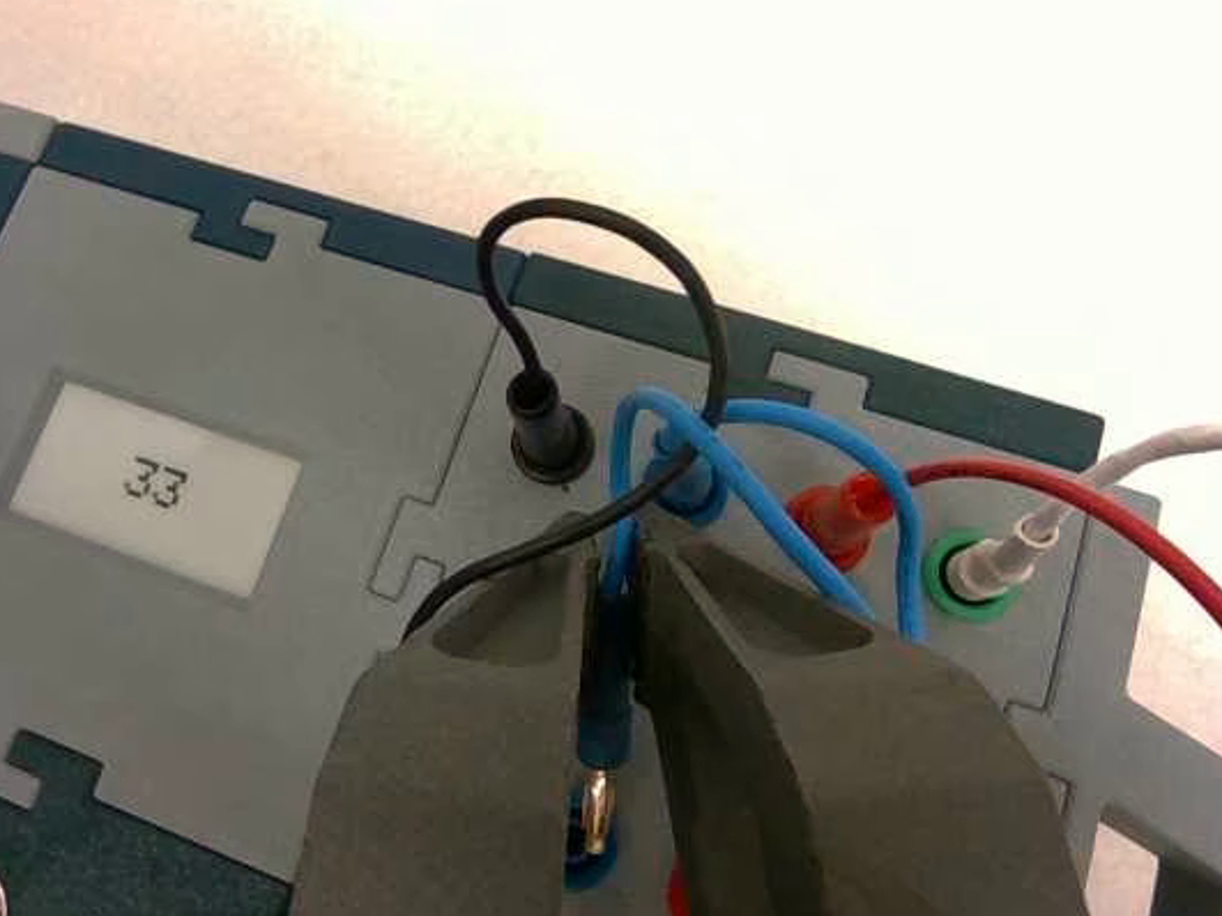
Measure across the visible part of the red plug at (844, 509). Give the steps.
Real size ≈ 1.2 cm
Edge pixels: (820, 483), (873, 541)
Apparent size = √((873 - 820)² + (541 - 483)²) = 79 px
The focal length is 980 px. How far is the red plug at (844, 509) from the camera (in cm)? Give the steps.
Distance = focal length · real size / apparent size = 980 · 1.2 / 79 = 14.9 cm
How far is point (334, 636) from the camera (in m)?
0.163
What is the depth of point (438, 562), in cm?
16.4
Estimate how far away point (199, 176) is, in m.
0.188
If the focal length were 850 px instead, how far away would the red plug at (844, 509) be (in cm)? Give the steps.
Distance = focal length · real size / apparent size = 850 · 1.2 / 79 = 12.9 cm
